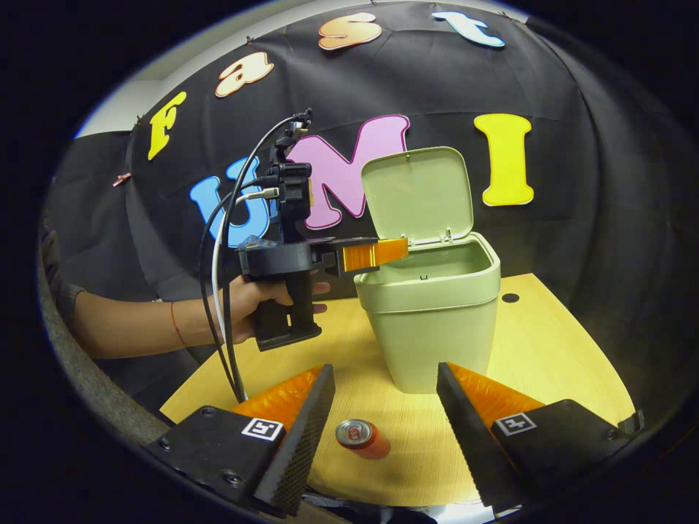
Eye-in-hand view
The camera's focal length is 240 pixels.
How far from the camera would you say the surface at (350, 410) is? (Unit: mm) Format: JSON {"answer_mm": 359}
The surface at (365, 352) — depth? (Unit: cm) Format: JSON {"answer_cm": 52.4}
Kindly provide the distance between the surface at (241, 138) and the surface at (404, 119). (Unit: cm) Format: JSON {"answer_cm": 47.4}
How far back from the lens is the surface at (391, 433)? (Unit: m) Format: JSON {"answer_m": 0.281}
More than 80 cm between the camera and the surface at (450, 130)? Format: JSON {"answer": false}
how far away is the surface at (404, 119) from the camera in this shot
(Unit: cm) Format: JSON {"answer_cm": 46.4}
